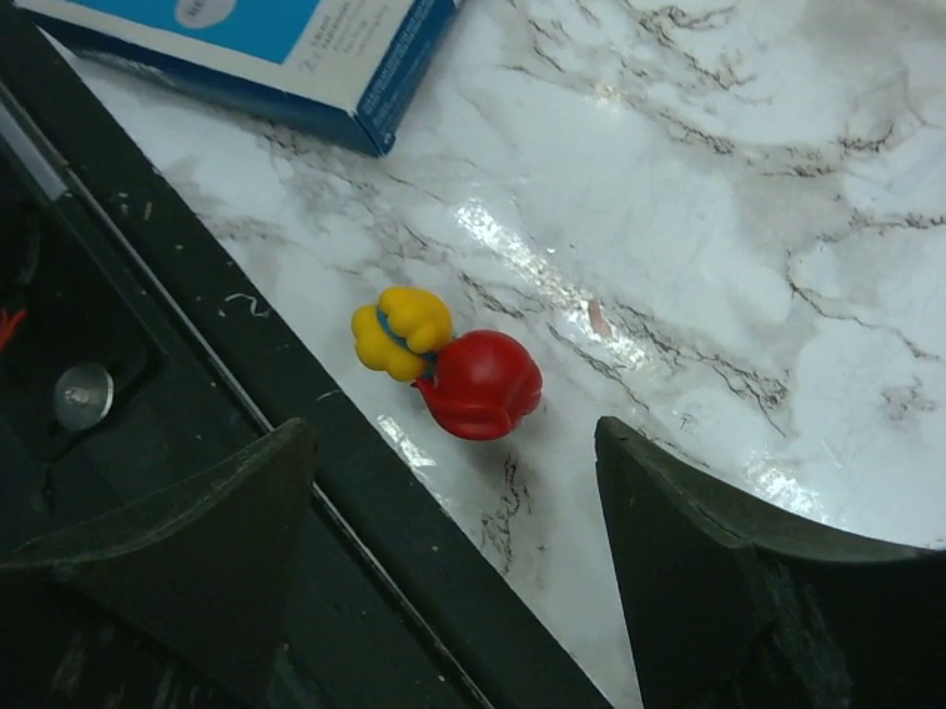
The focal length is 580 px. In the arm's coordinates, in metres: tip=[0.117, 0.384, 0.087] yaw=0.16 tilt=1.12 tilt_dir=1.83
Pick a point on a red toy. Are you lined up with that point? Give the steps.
Red toy: pixel (484, 384)
Spot straight below the gripper: (472, 442)
Gap right in the picture ≈ 0.004 m
Gap up in the picture ≈ 0.017 m
Picture right, in the arm's axes = (cos(yaw), sin(yaw)) = (cos(0.16), sin(0.16)) = (0.987, 0.159)
Picture up, in the arm's axes = (-sin(yaw), cos(yaw)) = (-0.159, 0.987)
Move = gap right * picture right + gap up * picture up = 0.004 * (0.987, 0.159) + 0.017 * (-0.159, 0.987) = (0.001, 0.017) m
Goal = tip + move = (0.117, 0.384) + (0.001, 0.017) = (0.118, 0.401) m
Length of the move = sqrt(0.001^2 + 0.017^2) = 0.017 m
Lined up (within 0.02 m)? 0.017 < 0.02, so yes
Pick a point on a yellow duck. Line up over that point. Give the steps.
Yellow duck: pixel (402, 331)
Spot straight below the gripper: (472, 442)
Gap right in the picture ≈ -0.020 m
Gap up in the picture ≈ 0.034 m
Picture right, in the arm's axes = (cos(yaw), sin(yaw)) = (cos(0.16), sin(0.16)) = (0.987, 0.159)
Picture up, in the arm's axes = (-sin(yaw), cos(yaw)) = (-0.159, 0.987)
Move = gap right * picture right + gap up * picture up = -0.020 * (0.987, 0.159) + 0.034 * (-0.159, 0.987) = (-0.025, 0.030) m
Goal = tip + move = (0.117, 0.384) + (-0.025, 0.030) = (0.092, 0.414) m
Length of the move = sqrt((-0.025)^2 + 0.030^2) = 0.039 m
Lined up before moving (within 0.02 m)? 0.039 >= 0.02, so no
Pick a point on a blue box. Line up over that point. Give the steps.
Blue box: pixel (333, 70)
Spot straight below the gripper: (472, 442)
Gap right in the picture ≈ -0.055 m
Gap up in the picture ≈ 0.146 m
Picture right, in the arm's axes = (cos(yaw), sin(yaw)) = (cos(0.16), sin(0.16)) = (0.987, 0.159)
Picture up, in the arm's axes = (-sin(yaw), cos(yaw)) = (-0.159, 0.987)
Move = gap right * picture right + gap up * picture up = -0.055 * (0.987, 0.159) + 0.146 * (-0.159, 0.987) = (-0.077, 0.135) m
Goal = tip + move = (0.117, 0.384) + (-0.077, 0.135) = (0.040, 0.519) m
Length of the move = sqrt((-0.077)^2 + 0.135^2) = 0.155 m
Lined up before moving (within 0.02 m)? 0.155 >= 0.02, so no
